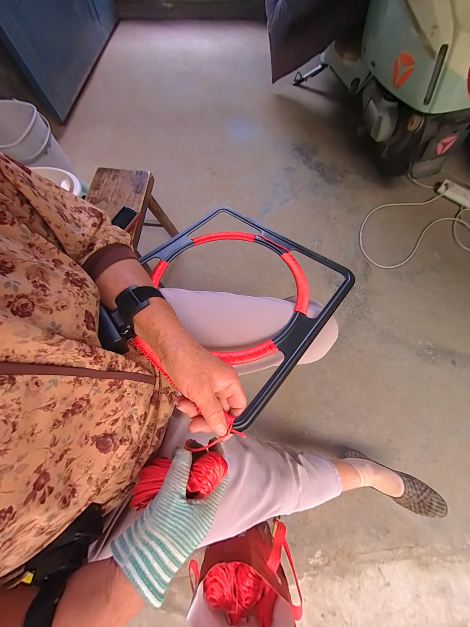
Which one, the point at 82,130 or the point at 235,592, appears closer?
the point at 235,592

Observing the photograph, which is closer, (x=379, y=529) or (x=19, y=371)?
(x=19, y=371)

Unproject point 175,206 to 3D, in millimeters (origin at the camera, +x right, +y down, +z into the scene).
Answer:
(-300, -535, 1021)

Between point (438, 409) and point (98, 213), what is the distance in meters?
1.174

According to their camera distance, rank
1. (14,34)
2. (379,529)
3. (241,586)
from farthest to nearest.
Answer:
(14,34), (379,529), (241,586)

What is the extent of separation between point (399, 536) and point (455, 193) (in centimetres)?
151.5

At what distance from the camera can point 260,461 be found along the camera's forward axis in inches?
16.14

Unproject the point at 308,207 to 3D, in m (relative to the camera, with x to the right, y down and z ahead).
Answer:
(0.388, -0.560, 1.080)

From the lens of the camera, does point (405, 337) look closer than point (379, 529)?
No

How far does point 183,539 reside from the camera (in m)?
0.207

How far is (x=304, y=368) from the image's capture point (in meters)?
0.791

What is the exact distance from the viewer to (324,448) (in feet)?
2.336

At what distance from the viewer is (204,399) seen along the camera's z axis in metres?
0.220

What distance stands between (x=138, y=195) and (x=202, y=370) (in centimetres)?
65.0

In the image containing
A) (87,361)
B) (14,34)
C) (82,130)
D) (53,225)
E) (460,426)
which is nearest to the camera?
(87,361)

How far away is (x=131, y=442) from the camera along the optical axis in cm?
24.8

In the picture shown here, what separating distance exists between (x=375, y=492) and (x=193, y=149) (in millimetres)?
1837

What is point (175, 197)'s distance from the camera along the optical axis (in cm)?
103.8

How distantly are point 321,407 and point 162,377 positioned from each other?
67.1 centimetres

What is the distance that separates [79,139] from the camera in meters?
1.192

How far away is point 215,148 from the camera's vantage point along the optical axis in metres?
1.206

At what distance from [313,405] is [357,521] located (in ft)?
1.165

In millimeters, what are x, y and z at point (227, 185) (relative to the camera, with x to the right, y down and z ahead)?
(-39, -702, 1122)
